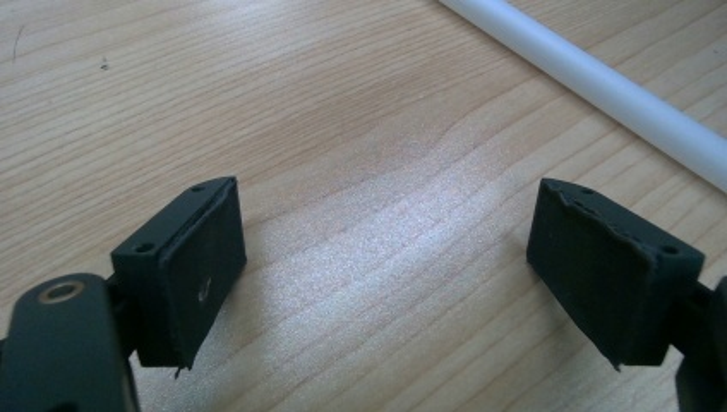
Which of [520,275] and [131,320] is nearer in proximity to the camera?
[131,320]

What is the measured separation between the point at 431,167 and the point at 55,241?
0.110 meters

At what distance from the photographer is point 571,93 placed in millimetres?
128

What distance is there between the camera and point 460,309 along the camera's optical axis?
0.318 feet

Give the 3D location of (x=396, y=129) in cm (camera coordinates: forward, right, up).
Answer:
(12.1, 1.1, 2.5)

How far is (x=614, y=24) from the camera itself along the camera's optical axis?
143 mm

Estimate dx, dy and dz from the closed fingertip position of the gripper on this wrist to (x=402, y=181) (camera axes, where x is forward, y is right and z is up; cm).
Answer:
(0.5, 0.7, 0.3)

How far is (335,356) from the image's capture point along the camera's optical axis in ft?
0.301

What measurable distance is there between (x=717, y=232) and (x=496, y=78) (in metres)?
0.080

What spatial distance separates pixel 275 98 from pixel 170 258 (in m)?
0.079

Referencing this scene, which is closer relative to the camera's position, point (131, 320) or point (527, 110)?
point (131, 320)

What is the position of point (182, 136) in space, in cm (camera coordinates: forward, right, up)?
(11.9, -5.8, 2.2)

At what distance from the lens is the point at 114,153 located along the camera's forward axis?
0.116 meters

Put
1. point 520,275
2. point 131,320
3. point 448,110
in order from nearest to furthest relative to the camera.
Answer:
1. point 131,320
2. point 520,275
3. point 448,110

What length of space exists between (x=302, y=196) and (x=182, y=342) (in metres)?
0.055

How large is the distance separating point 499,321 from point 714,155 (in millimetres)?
85

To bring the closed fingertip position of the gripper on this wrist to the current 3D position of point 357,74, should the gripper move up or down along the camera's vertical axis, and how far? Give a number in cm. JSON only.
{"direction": "up", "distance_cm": 4.1}

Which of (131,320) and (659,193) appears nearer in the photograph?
(131,320)

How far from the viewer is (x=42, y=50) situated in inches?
5.24

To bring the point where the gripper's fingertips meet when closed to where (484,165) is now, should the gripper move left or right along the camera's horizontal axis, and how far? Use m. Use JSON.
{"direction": "right", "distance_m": 0.033}

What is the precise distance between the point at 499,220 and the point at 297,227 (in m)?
0.058

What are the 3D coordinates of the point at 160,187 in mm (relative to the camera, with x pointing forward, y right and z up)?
(111, -61, 5)

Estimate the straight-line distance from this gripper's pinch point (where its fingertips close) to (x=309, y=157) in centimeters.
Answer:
2.5

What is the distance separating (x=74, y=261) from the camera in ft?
0.331

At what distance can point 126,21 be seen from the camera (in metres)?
0.140

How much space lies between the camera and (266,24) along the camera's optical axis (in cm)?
14.0

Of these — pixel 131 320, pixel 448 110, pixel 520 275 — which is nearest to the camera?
pixel 131 320
